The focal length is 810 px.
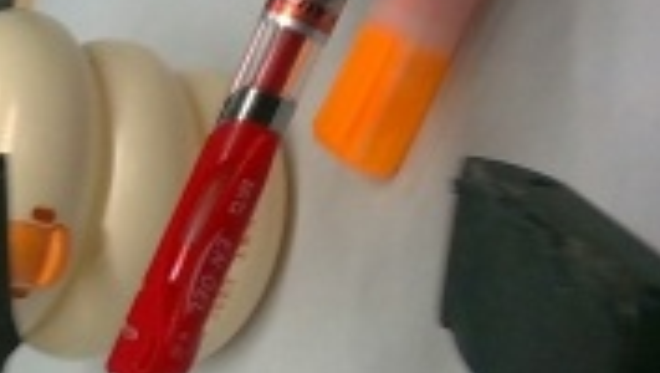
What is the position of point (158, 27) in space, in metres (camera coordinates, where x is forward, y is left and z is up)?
(0.349, 0.075, 0.070)

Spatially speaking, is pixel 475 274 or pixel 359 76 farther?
pixel 359 76

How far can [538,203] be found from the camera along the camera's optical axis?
0.303 feet

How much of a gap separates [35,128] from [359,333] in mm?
102

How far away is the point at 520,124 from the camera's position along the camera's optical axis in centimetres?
20.1

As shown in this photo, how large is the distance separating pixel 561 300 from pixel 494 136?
0.415 ft

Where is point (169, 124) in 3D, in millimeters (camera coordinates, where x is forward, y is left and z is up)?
(225, 45, 17)

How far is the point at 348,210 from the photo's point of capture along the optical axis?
0.238 metres

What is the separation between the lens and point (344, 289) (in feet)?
0.763

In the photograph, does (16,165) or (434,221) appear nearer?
(16,165)

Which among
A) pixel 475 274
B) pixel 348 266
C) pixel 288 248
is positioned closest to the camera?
pixel 475 274

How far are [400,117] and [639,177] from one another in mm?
60

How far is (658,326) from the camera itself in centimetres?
7.3

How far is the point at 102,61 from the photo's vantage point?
0.755 feet

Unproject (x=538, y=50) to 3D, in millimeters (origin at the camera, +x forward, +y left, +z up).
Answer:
(201, -46, 31)

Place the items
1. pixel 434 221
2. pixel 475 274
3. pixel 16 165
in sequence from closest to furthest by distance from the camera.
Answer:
pixel 475 274 → pixel 16 165 → pixel 434 221

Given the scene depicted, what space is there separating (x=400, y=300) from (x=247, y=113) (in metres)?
0.101

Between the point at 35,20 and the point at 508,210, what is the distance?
17.1 centimetres

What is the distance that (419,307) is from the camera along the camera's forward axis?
212 mm

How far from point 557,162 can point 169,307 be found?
3.92 inches

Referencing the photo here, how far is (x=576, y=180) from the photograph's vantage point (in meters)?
0.187

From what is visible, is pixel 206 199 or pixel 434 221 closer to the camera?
pixel 206 199

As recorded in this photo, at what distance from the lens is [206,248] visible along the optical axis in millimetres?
130
